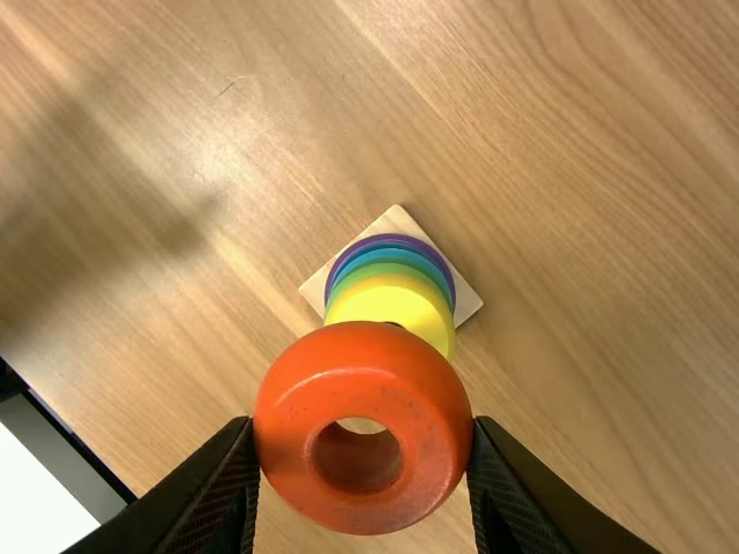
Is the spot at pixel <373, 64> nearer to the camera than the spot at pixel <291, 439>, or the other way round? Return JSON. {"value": "spot at pixel <291, 439>"}
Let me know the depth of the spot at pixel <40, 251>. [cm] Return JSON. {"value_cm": 31.2}
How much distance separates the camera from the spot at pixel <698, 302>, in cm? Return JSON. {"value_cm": 28.9}
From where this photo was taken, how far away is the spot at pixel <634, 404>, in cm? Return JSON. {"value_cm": 30.0}
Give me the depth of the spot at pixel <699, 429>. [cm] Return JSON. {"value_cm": 29.9}
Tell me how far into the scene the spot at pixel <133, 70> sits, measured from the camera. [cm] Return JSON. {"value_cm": 29.3}
